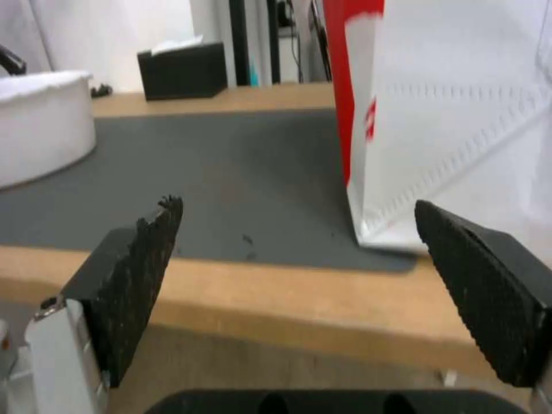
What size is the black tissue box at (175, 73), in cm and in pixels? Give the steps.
Real size ≈ 22.8 cm
Opposite edges: (142, 78), (225, 68)
Size in pixels = sqrt((225 - 142)^2 + (78 - 68)^2) = 84 px
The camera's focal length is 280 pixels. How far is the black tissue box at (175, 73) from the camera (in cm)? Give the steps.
Depth = focal length * real size / size in pixels = 280 * 22.8 / 84 = 76.0 cm
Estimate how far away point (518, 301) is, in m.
0.072
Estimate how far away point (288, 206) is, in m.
0.314
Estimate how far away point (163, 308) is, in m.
0.242
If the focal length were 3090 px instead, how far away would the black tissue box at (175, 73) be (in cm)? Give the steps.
Depth = focal length * real size / size in pixels = 3090 * 22.8 / 84 = 838.7 cm
